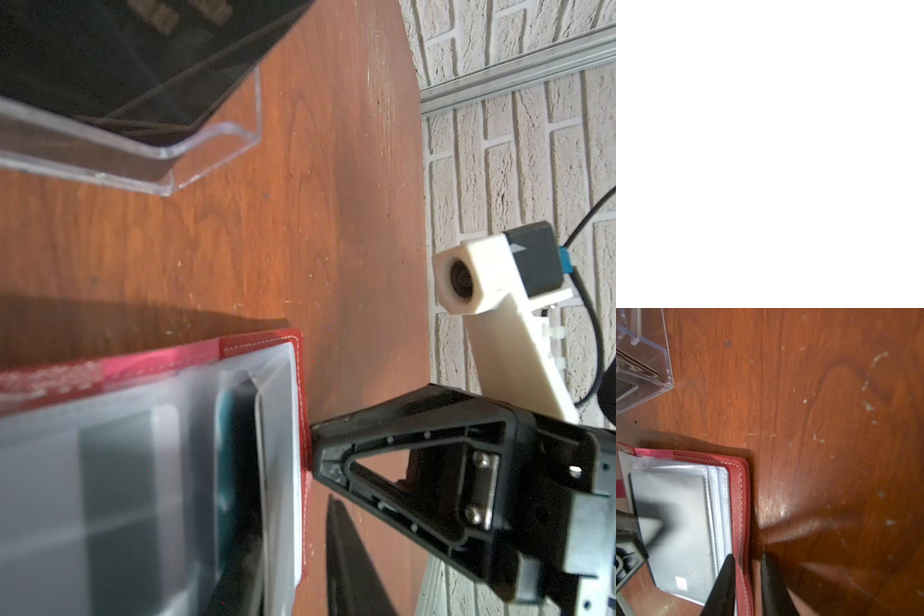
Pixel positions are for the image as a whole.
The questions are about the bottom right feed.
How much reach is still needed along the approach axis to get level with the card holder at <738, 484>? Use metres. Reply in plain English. Looking down the gripper's axis, the fingertips are behind the card holder at <738, 484> by 0.015 m.
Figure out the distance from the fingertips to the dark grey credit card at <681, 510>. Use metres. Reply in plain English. The Euclidean distance from the gripper fingertips to the dark grey credit card at <681, 510> is 0.047 m.
